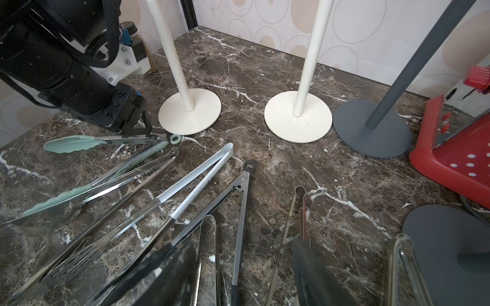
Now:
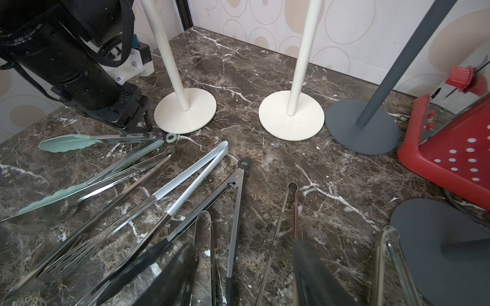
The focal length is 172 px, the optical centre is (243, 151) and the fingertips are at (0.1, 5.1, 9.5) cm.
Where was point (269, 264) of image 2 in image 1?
[277, 272]
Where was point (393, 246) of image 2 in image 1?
[406, 254]
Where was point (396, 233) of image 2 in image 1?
[410, 242]
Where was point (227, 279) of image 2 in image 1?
[232, 287]
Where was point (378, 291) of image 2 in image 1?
[391, 303]
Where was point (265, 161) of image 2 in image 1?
[270, 163]
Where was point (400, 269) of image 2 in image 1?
[413, 279]
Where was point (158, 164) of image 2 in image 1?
[163, 166]
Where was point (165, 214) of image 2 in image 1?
[169, 217]
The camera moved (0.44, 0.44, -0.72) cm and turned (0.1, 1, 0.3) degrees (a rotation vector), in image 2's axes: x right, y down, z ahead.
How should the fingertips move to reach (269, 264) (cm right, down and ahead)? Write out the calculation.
Same point in image 1: (277, 272)
Lens distortion: small
Without the rotation = (277, 272) rotated by (-0.1, -1, -0.3) degrees = (275, 272)
Disparity in y = 272 - 264 = 8 px, too small to triangulate
Depth by eye: about 23.1 cm
Right of the camera: about 3.5 cm
Down from the camera: about 14.3 cm
Offset = (right, down, depth) - fingertips = (3.5, 14.3, 23.1) - (0.1, 5.1, 9.5) = (3.4, 9.2, 13.6) cm
Would the fingertips close on that exact spot? no
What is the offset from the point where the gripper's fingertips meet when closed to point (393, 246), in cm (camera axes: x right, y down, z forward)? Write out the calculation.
Same point in image 1: (406, 254)
Lens distortion: small
Without the rotation = (406, 254) rotated by (-0.1, -1, -0.3) degrees = (401, 252)
Disparity in x = 401 - 393 = 8 px, too small to triangulate
Depth by eye: about 21.7 cm
Right of the camera: about 19.0 cm
Down from the camera: about 11.2 cm
Offset = (right, down, depth) - fingertips = (19.0, 11.2, 21.7) - (0.1, 5.1, 9.5) = (18.9, 6.1, 12.2) cm
Would the fingertips close on that exact spot? no
